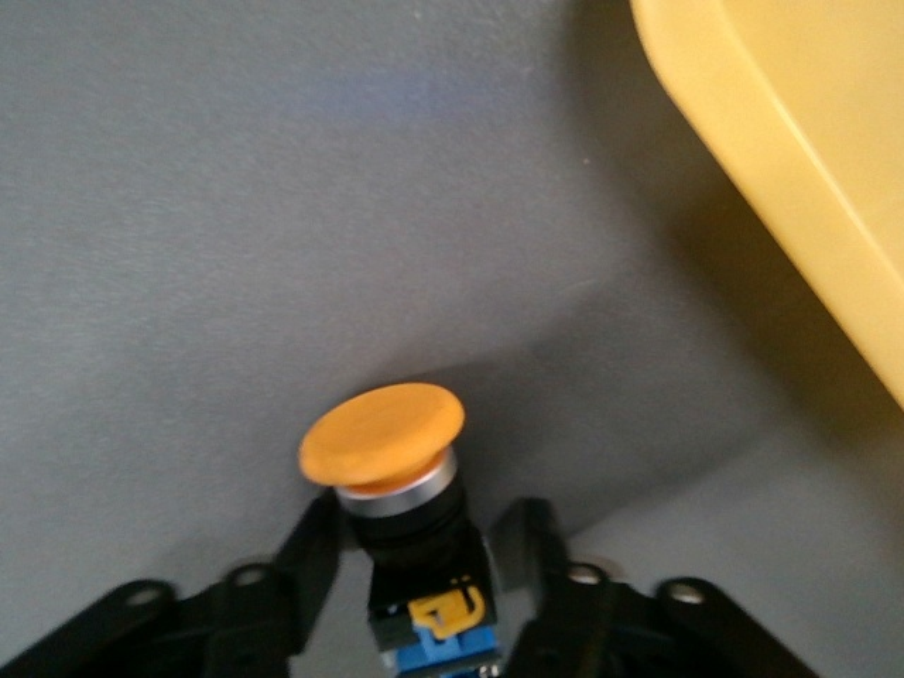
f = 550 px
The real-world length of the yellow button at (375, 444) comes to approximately 3.7 centimeters.
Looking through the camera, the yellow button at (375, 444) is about 11.2 centimeters away.
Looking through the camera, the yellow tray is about 12.4 centimeters away.
